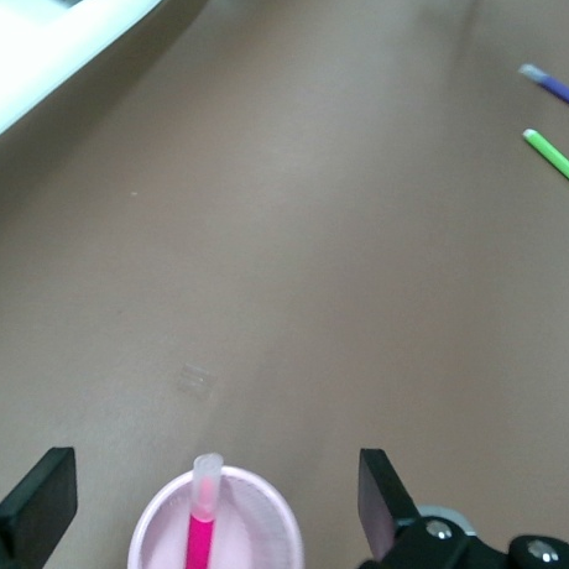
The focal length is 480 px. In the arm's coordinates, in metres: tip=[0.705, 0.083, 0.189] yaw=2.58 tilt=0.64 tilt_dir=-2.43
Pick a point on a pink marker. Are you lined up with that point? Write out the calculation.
Pink marker: pixel (205, 483)
Going straight down, the gripper lands at: (191, 490)
Error right in the image ≈ 0.006 m
Error up in the image ≈ 0.003 m
Image right, in the arm's axes = (cos(yaw), sin(yaw)) = (cos(2.58), sin(2.58)) = (-0.846, 0.533)
Image up, in the arm's axes = (-sin(yaw), cos(yaw)) = (-0.533, -0.846)
Move = error right × image right + error up × image up = 0.006 × (-0.846, 0.533) + 0.003 × (-0.533, -0.846) = (-0.007, 0.001) m
New position = tip + move = (0.705, 0.083) + (-0.007, 0.001) = (0.698, 0.084) m
Distance to move = √((-0.007)² + 0.001²) = 0.007 m
Lined up (within 0.02 m)? 0.007 < 0.02, so yes
